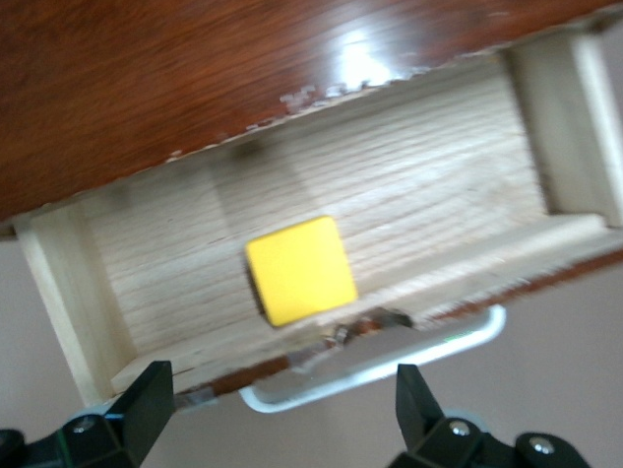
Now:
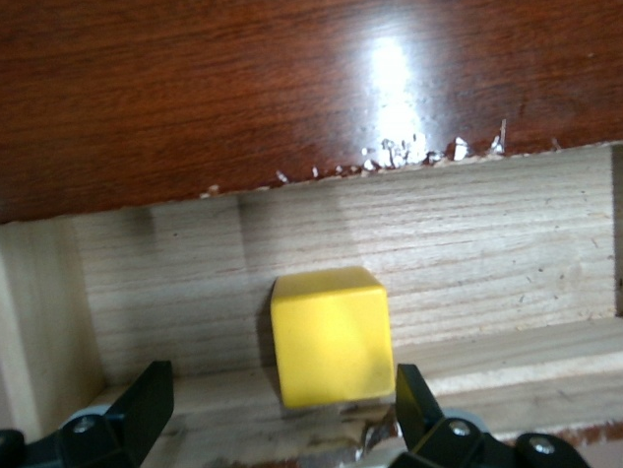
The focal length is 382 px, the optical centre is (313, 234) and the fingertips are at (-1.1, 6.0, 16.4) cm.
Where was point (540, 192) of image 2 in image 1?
[456, 125]
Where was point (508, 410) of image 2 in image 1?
[447, 292]
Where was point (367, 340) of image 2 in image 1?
[327, 260]
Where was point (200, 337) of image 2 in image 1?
[205, 299]
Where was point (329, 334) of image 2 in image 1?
[296, 261]
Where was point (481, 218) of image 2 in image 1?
[412, 156]
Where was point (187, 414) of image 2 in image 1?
[201, 350]
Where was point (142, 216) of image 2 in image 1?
[141, 210]
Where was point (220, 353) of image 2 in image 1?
[224, 309]
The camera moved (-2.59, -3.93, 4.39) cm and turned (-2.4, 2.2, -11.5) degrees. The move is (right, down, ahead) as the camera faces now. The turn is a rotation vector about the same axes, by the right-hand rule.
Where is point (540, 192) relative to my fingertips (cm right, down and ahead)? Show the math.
In image 1: (456, 125)
Lens distortion: small
Without the rotation = (456, 125) rotated by (2.4, -2.2, 11.5) degrees = (461, 139)
Parallax in x = 461 - 540 = -79 px
Pixels from centre = 461 - 313 = 148 px
Depth = (focal length * move right - pixels from centre * move ahead) / parallax = (382 * (-2.59) - 148 * 4.39) / (-79) = (-989.38 - 649.72) / (-79) = -1639.1 / (-79) = 20.7 cm
Right of the camera = (x - centre x) * depth / focal length = (540 - 313) * 20.7 / 382 = 12.3 cm
Down from the camera = (y - centre y) * depth / focal length = (192 - 234) * 20.7 / 382 = -2.3 cm
From the fingertips = (right, down, depth) - fingertips = (12.3, -2.3, 20.7) - (-1.1, 6.0, 16.4) = (13.4, -8.3, 4.3) cm
Would closing now pinch that exact spot? no
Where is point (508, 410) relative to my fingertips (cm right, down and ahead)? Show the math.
In image 1: (447, 292)
Lens distortion: small
Without the rotation = (447, 292) rotated by (2.4, -2.2, 11.5) degrees = (418, 299)
Parallax in y = 299 - 410 = -111 px
Pixels from centre = 299 - 234 = 65 px
Depth = (focal length * move down - pixels from centre * move ahead) / parallax = (382 * (-3.93) - 65 * 4.39) / (-111) = (-1501.26 - 285.35) / (-111) = -1786.61 / (-111) = 16.1 cm
Right of the camera ~ 8.4 cm
Down from the camera ~ 7.5 cm
From the fingertips = (right, down, depth) - fingertips = (8.4, 7.5, 16.1) - (-1.1, 6.0, 16.4) = (9.5, 1.5, -0.3) cm
Would closing now pinch that exact spot? no
